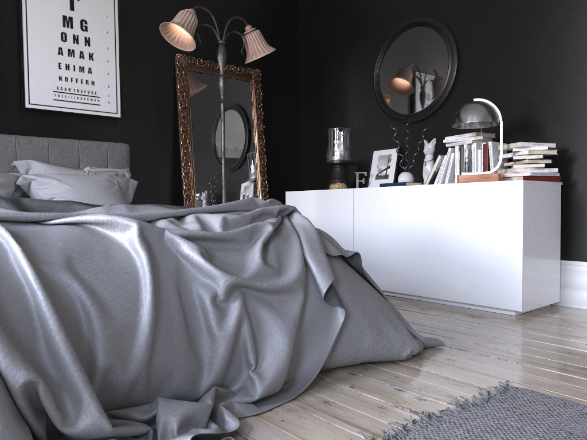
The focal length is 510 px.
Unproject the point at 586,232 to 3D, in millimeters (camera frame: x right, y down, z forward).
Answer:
(2040, 15, 3536)

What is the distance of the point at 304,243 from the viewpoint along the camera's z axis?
2.28 metres

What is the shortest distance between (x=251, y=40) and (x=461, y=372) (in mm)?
3444

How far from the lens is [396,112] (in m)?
4.72

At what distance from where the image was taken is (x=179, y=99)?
4.80m

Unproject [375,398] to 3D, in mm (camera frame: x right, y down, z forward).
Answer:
(311, 638, 1924)

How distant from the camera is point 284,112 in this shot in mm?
5685

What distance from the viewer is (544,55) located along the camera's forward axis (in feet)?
12.2

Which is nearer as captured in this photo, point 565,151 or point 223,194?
point 565,151

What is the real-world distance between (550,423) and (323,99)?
4.41 metres

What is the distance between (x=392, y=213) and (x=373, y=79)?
1608 millimetres

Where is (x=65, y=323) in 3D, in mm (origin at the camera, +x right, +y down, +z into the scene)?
(-705, 291, 1573)

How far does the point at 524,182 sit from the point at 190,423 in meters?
2.58

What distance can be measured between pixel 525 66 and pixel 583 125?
0.65 metres

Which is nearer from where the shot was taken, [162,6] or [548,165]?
[548,165]

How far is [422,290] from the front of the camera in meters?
3.83

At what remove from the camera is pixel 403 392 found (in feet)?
6.49

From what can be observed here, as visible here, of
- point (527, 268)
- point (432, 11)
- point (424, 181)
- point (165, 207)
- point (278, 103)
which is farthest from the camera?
point (278, 103)

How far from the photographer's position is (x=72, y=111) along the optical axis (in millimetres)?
4206

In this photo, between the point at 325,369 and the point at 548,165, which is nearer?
the point at 325,369

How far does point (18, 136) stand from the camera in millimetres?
3877

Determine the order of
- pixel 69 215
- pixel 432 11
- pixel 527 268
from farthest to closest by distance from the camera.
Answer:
pixel 432 11
pixel 527 268
pixel 69 215

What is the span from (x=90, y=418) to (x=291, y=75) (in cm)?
492
